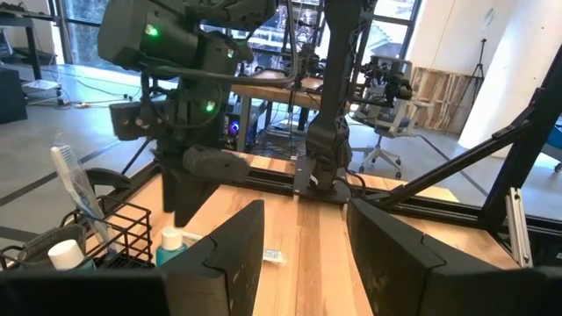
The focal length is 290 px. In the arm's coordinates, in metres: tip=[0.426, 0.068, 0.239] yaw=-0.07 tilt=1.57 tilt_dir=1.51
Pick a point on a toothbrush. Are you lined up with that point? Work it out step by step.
Toothbrush: pixel (75, 190)
Where the gripper would land, going straight down: below the image
Error right in the image ≈ -0.210 m
Error up in the image ≈ 0.159 m
Image right, in the arm's axes = (cos(yaw), sin(yaw)) = (cos(-0.07), sin(-0.07)) = (0.998, -0.070)
Image up, in the arm's axes = (-sin(yaw), cos(yaw)) = (0.070, 0.998)
Move = error right * image right + error up * image up = -0.210 * (0.998, -0.070) + 0.159 * (0.070, 0.998) = (-0.198, 0.173) m
New position = tip + move = (0.426, 0.068) + (-0.198, 0.173) = (0.228, 0.241) m
Distance to move = sqrt((-0.198)^2 + 0.173^2) = 0.263 m
Lined up (within 0.02 m)? 0.263 >= 0.02, so no
